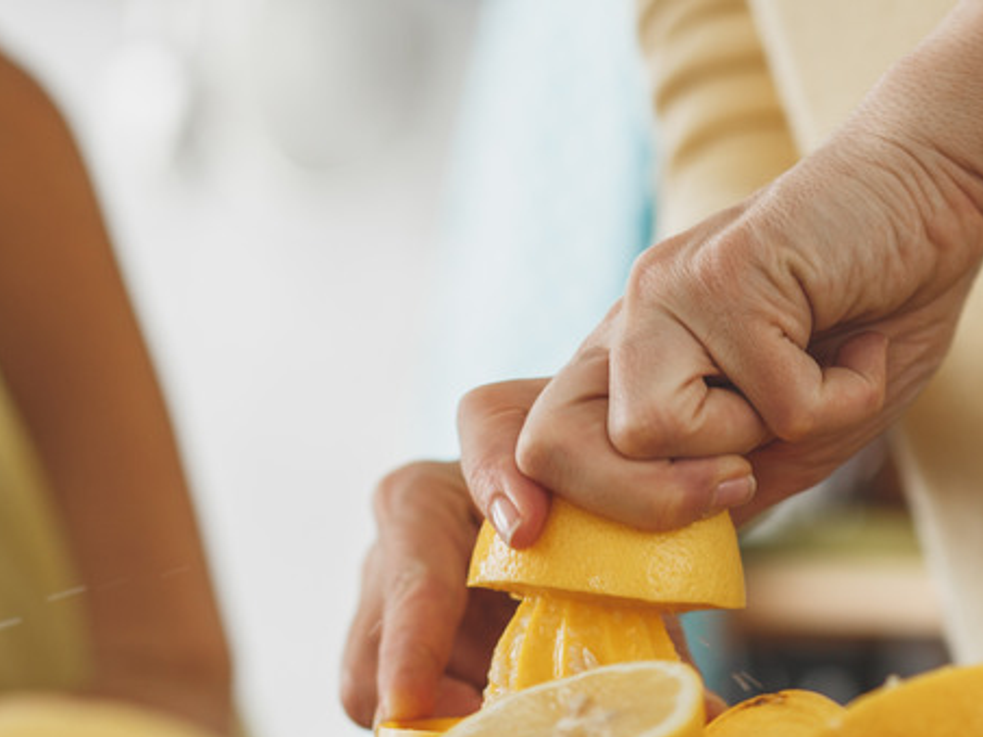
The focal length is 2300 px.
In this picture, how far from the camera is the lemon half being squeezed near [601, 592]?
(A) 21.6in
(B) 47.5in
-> A
